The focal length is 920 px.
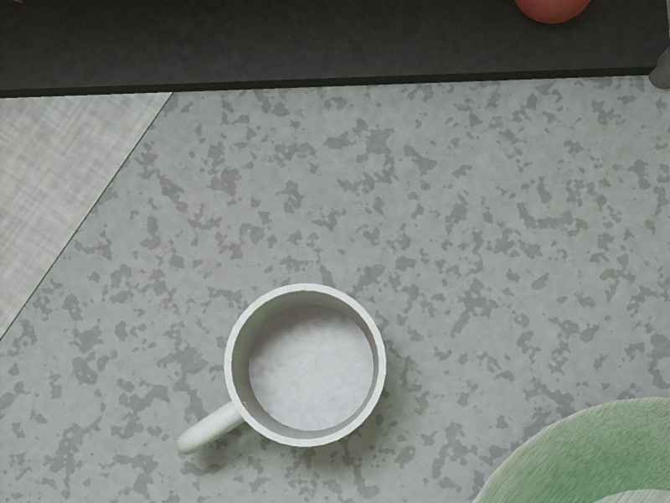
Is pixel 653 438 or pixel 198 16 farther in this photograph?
pixel 198 16

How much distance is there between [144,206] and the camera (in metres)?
0.489

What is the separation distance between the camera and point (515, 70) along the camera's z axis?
481 mm

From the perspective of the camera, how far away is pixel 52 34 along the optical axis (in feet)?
1.596

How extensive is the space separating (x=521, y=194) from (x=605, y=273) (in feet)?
0.199

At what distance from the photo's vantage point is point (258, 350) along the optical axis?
18.66 inches

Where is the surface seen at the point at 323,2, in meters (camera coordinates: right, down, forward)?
(-0.006, -0.132, 0.488)

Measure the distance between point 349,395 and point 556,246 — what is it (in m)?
0.134

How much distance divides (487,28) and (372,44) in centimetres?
6.1

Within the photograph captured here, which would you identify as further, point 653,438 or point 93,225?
point 93,225

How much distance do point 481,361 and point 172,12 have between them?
0.246 meters

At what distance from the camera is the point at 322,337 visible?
475mm

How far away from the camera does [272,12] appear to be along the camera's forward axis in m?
0.487

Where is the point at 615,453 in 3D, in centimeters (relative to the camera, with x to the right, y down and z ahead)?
(14.0, 10.1, 45.7)

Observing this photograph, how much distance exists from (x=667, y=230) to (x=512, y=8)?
143 mm

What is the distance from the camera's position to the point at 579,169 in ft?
1.608

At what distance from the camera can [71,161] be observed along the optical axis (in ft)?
1.611

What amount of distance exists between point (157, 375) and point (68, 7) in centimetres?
20.1

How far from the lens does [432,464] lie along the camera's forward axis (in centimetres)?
46.9

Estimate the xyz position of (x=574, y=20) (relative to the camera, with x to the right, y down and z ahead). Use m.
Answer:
(0.127, -0.122, 0.485)
